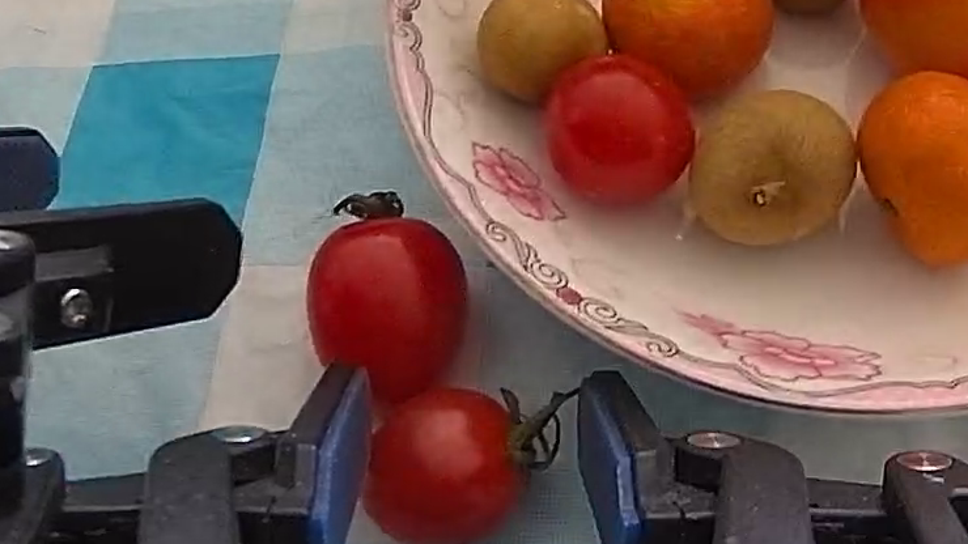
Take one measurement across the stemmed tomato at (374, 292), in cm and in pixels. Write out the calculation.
Actual span ≈ 3.1 cm
Edge pixels: (315, 251), (459, 351)
Apparent span = √((459 - 315)² + (351 - 251)²) = 175 px
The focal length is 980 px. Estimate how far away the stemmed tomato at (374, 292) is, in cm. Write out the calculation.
Depth = focal length × actual span / apparent span = 980 × 3.1 / 175 = 17.4 cm
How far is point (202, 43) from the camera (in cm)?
24.1
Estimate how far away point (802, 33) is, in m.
0.19
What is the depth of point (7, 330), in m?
0.09
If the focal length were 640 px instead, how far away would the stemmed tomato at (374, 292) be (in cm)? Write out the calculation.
Depth = focal length × actual span / apparent span = 640 × 3.1 / 175 = 11.3 cm
